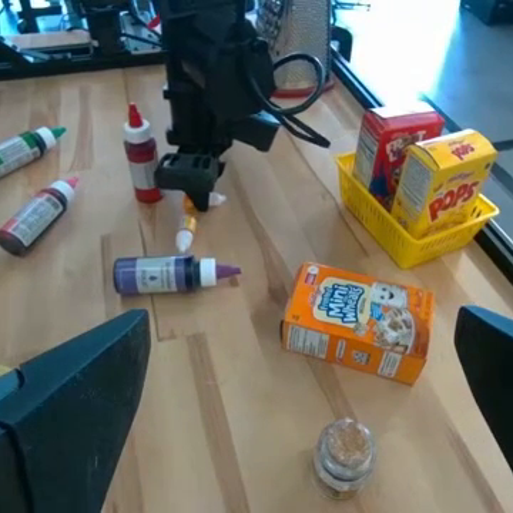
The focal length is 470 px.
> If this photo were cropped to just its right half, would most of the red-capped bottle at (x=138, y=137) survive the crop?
no
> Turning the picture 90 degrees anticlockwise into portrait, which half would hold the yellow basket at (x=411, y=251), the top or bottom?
top
